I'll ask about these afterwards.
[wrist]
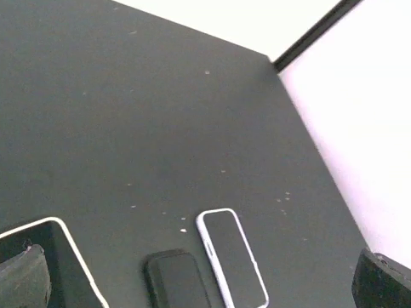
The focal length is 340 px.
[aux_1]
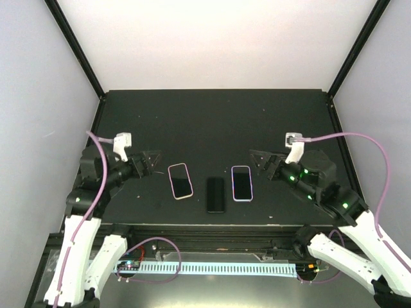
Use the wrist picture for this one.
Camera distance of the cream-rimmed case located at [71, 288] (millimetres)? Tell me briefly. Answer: I'd say 337 mm.
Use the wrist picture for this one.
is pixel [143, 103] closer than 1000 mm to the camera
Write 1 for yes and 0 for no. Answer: 1
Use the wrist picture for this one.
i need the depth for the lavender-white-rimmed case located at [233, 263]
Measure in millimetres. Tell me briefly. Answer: It's 476 mm away.
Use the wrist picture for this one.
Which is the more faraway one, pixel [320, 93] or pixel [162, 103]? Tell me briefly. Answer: Looks like pixel [320, 93].
